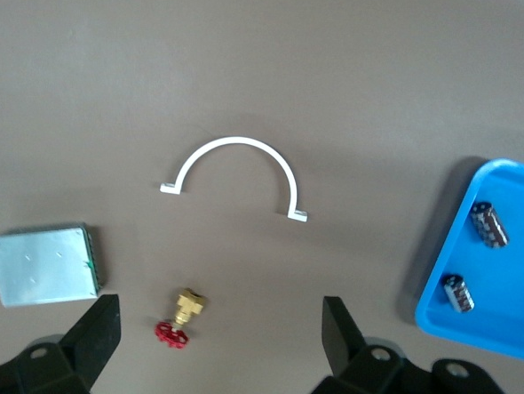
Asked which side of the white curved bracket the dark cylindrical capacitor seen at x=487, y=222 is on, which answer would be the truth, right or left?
right

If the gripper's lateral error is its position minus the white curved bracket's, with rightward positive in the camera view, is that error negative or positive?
positive

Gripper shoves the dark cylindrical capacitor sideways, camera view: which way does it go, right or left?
right

